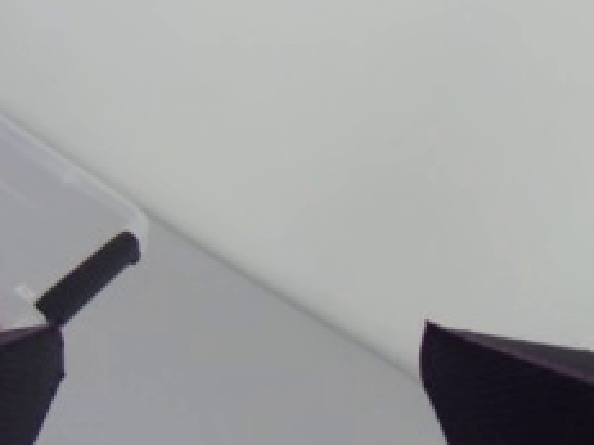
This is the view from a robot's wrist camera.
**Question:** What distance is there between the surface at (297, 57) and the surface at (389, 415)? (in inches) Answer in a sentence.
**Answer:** The actual distance between the surface at (297, 57) and the surface at (389, 415) is close to 17.1 inches.

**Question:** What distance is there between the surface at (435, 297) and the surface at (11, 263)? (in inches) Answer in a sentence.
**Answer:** The actual distance between the surface at (435, 297) and the surface at (11, 263) is close to 20.7 inches.

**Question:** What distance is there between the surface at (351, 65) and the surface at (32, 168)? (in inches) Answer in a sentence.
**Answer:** The actual distance between the surface at (351, 65) and the surface at (32, 168) is close to 15.7 inches.

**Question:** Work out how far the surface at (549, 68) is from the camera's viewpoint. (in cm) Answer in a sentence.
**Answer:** Seen from the camera, the surface at (549, 68) lies at a depth of 62.4 centimeters.

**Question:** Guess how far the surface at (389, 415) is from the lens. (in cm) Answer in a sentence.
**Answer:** The surface at (389, 415) has a depth from the camera of 66.4 centimeters.

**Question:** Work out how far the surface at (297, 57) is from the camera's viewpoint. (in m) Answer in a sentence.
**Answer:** The surface at (297, 57) is at a depth of 0.663 meters.

